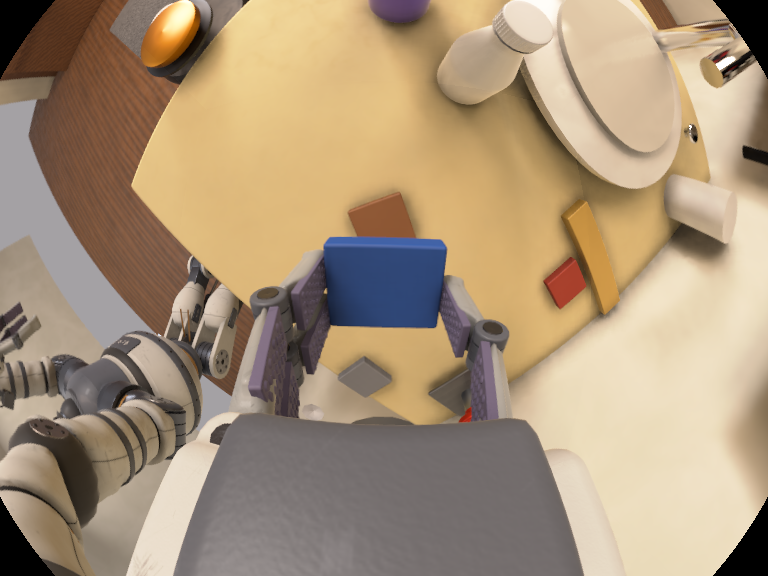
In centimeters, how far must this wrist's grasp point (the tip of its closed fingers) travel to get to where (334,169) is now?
19.3

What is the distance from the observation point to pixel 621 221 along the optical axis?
0.270m

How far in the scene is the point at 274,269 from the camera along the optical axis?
0.314m

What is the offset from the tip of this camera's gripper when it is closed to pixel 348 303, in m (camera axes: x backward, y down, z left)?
(-0.004, 0.000, 0.018)

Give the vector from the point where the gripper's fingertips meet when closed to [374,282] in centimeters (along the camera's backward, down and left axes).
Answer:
(0.2, -1.1, 0.5)

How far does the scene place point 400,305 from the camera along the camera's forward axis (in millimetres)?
136

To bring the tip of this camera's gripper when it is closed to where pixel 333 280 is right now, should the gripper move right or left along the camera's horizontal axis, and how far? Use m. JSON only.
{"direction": "left", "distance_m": 0.025}

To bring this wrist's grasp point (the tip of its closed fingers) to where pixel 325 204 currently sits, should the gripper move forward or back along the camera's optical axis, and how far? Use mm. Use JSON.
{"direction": "forward", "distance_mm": 145}

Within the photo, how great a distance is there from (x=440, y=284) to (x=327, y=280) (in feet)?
0.187

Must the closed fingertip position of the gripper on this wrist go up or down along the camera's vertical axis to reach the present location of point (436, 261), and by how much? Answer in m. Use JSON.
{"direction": "up", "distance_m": 0.021}

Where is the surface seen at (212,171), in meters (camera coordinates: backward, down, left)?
(-0.254, -0.143, 0.210)

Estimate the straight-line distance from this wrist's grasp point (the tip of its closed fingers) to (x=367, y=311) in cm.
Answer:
1.1

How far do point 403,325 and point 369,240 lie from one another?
4.9 cm

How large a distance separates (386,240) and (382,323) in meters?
0.045

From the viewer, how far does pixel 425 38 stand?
18.8 centimetres

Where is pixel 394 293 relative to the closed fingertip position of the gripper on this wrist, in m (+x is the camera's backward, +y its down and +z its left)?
(-0.001, -0.005, -0.005)

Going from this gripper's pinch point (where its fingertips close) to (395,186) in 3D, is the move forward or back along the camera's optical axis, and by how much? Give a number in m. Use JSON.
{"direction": "forward", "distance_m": 0.136}

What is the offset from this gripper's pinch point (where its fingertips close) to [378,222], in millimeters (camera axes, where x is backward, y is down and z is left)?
(-141, -77, 6)

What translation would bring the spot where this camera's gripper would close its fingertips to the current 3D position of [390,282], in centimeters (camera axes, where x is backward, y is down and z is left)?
(0.2, -1.1, -0.3)

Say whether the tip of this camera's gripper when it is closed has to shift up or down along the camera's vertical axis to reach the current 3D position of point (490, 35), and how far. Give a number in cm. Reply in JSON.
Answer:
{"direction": "up", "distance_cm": 17.3}
